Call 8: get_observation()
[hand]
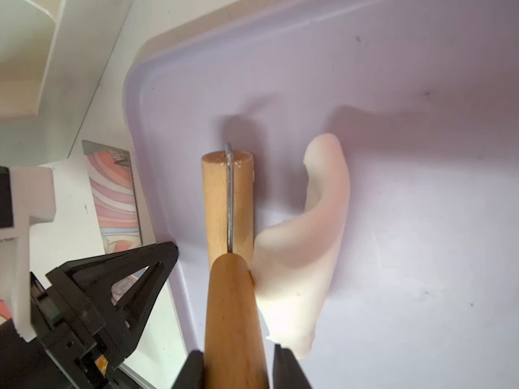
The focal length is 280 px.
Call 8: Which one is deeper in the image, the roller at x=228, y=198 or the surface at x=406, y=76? the roller at x=228, y=198
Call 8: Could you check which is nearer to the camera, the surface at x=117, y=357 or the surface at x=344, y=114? the surface at x=344, y=114
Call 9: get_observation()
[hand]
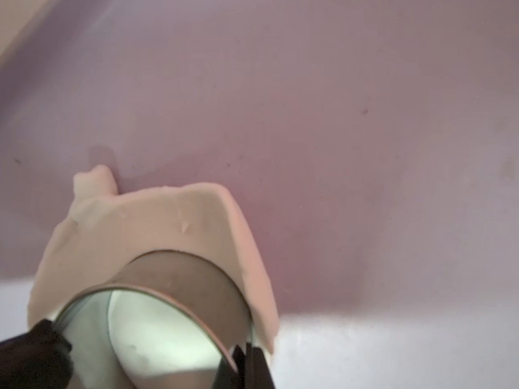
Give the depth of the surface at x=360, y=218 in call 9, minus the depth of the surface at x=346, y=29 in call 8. -2.1 cm
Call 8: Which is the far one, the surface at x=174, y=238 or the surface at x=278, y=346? the surface at x=174, y=238
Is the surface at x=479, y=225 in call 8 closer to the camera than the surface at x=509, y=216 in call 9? no
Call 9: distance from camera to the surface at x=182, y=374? 11.1 cm
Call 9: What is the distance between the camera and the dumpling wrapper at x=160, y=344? 11.1 cm
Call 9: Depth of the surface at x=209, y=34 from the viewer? 9.9 cm
